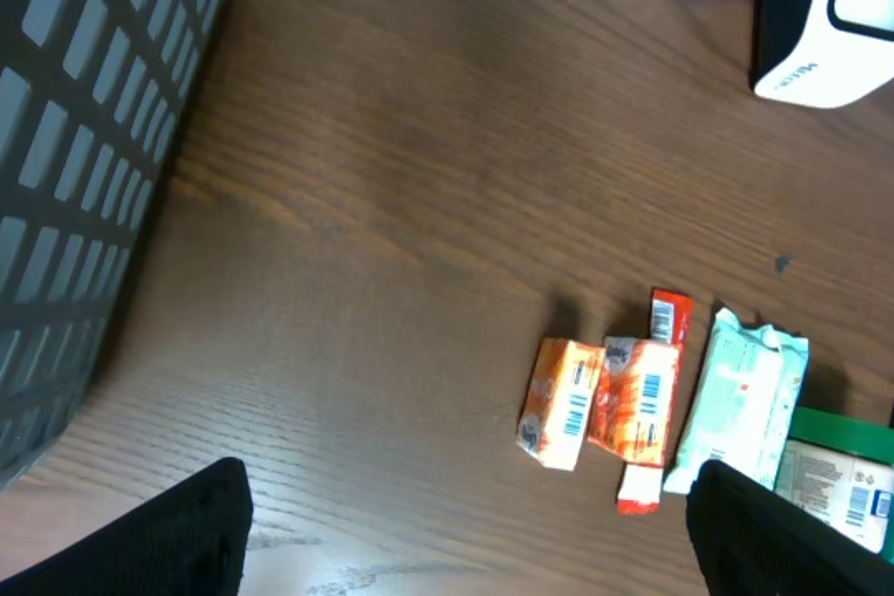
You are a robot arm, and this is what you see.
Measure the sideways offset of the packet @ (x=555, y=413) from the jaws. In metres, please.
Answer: 0.052 metres right
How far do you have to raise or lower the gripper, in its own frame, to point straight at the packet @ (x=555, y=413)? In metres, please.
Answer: 0.124 metres down
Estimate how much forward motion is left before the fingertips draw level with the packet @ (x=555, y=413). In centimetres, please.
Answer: roughly 18.0 centimetres
